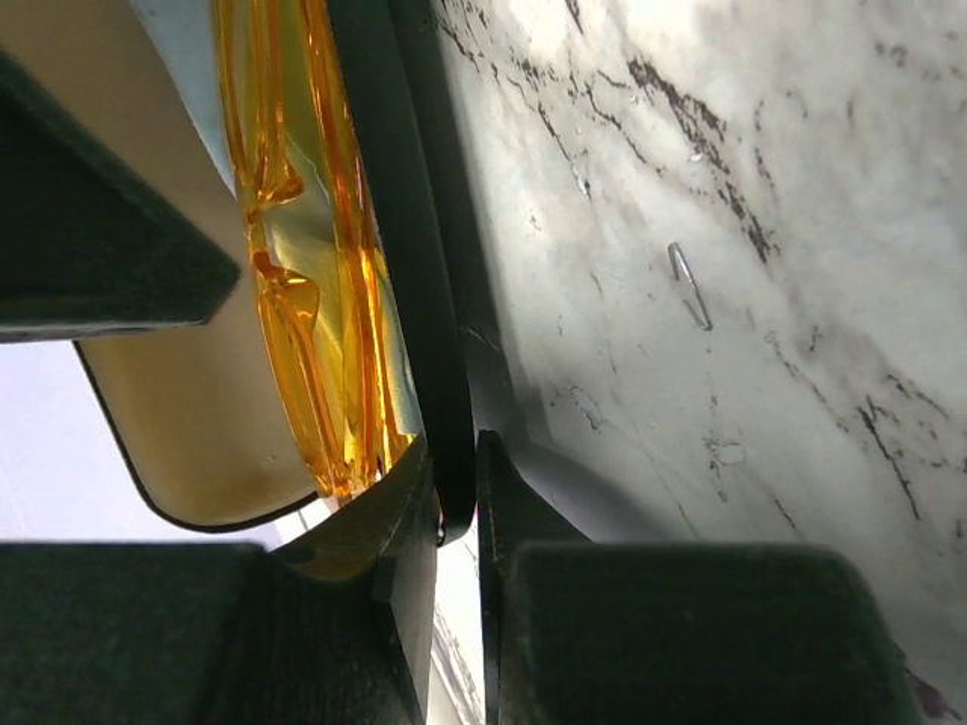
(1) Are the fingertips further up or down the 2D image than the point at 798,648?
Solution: up
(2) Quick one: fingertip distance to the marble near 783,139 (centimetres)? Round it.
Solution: 10 cm
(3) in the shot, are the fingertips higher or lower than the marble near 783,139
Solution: lower
